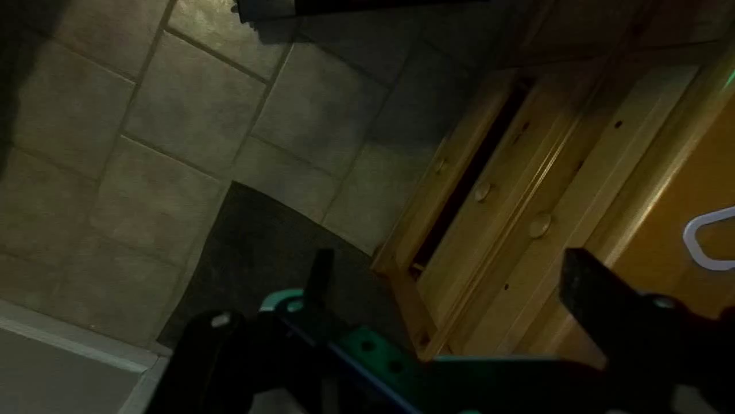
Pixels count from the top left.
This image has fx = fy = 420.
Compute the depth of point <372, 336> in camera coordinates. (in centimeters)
9.5
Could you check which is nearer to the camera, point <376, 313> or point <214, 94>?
point <214, 94>
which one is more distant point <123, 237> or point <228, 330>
point <123, 237>
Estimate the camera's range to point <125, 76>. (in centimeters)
110.6
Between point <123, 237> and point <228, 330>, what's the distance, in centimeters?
131.5
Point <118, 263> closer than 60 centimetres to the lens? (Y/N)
N
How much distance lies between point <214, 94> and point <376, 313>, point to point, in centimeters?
79.9
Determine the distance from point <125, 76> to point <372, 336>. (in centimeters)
125.5
